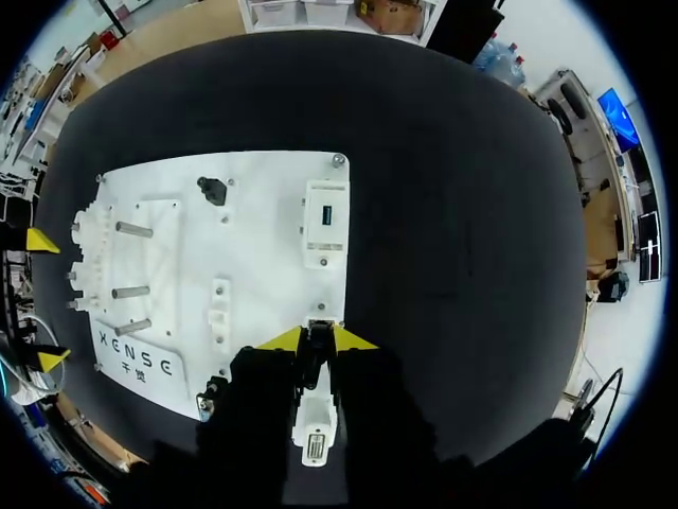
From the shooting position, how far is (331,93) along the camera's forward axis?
6.99 inches

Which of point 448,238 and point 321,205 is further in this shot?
point 448,238

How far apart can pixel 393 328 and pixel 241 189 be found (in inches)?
6.25

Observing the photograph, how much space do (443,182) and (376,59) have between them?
0.544ft

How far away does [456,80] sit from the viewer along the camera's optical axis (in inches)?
7.32

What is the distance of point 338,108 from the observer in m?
0.176

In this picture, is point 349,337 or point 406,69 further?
point 406,69

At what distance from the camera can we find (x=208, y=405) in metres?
0.107

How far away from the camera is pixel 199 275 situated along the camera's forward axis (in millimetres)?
152

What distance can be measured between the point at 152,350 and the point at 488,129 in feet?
1.375

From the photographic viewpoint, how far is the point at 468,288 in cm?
16.4

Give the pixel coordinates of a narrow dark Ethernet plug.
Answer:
(315, 352)

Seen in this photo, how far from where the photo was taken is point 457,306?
6.39 inches

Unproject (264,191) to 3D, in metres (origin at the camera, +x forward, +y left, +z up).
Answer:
(0.160, 0.047, 0.043)

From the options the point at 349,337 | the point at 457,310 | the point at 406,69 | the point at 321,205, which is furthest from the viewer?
the point at 406,69

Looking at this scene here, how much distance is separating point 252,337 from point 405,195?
0.161 m

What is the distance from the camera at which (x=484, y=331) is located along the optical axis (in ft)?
0.528

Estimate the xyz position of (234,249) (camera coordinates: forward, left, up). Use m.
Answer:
(0.155, 0.068, -0.001)
